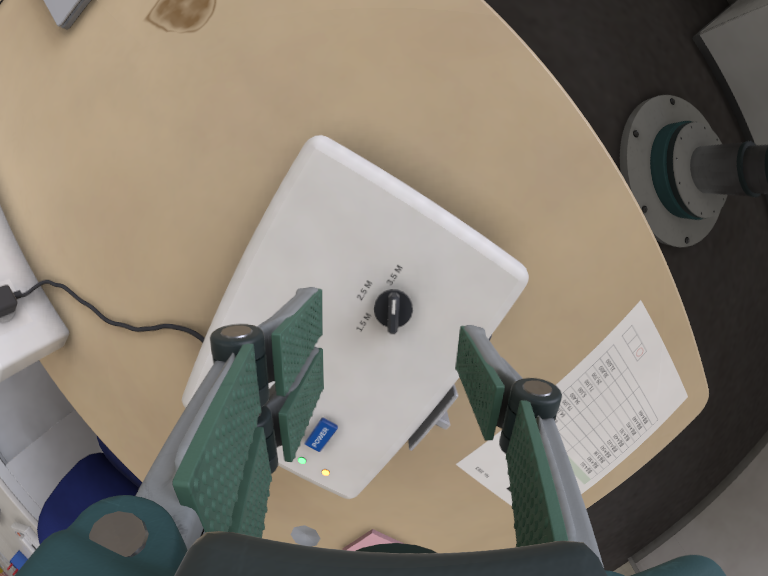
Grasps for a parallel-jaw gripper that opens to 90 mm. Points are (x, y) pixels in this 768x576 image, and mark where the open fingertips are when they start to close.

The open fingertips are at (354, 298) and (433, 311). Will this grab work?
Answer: Yes

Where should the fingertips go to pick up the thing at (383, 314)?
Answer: [[359, 309], [427, 308]]

